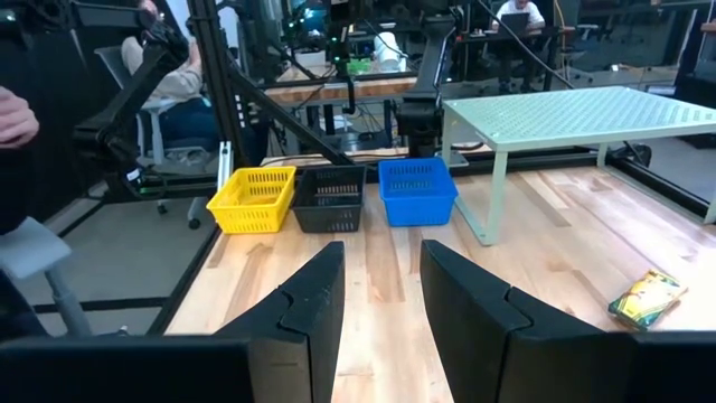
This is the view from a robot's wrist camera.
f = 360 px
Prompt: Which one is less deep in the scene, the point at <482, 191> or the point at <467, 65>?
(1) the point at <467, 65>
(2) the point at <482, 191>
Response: 2

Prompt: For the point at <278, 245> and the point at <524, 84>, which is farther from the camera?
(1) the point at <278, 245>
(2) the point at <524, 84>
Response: 2

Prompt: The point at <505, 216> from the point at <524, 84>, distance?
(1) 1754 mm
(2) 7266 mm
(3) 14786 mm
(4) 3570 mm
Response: 4

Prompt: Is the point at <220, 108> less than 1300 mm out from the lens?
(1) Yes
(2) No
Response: 1

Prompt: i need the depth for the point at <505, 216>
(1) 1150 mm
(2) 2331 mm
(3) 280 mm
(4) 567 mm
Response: 4

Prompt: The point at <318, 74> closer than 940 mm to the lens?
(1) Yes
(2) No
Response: 2

